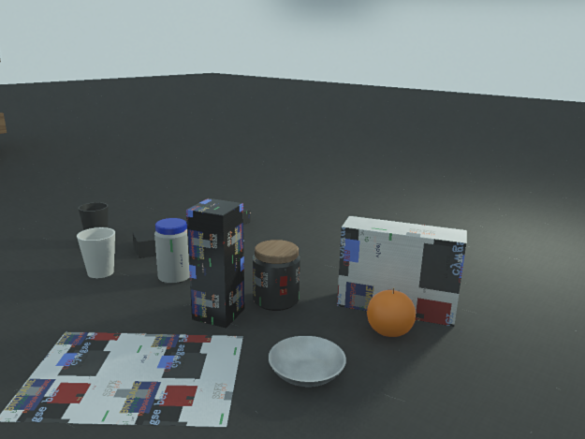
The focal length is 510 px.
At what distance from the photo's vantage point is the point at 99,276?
3.403 ft

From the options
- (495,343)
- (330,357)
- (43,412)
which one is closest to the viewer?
(43,412)

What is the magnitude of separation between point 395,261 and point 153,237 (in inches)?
22.03

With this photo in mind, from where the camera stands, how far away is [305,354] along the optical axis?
789 mm

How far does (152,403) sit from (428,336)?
455mm

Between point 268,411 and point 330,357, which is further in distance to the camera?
point 330,357

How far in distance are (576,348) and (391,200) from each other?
0.807m

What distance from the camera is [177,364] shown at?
2.529ft

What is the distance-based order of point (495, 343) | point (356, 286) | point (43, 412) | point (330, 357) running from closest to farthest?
point (43, 412) → point (330, 357) → point (495, 343) → point (356, 286)

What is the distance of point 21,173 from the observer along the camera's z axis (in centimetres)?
179.2

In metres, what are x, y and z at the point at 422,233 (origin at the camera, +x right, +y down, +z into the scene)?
(0.223, 0.024, 0.873)

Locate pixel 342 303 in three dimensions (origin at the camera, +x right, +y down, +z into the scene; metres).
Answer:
(0.092, 0.156, 0.944)

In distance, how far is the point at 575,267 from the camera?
1136 millimetres

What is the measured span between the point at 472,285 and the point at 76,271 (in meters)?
0.820

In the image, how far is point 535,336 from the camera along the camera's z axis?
2.839ft

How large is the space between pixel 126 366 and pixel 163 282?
0.277 meters

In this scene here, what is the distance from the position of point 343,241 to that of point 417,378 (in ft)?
0.872

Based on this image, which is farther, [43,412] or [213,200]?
[213,200]

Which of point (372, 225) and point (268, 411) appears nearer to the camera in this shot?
point (268, 411)

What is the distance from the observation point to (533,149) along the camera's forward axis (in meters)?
2.380

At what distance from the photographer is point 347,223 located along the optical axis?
91.4 centimetres

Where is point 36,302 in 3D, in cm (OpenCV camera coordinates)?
(-47.3, 15.4, 93.9)

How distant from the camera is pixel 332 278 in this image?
1.059 metres
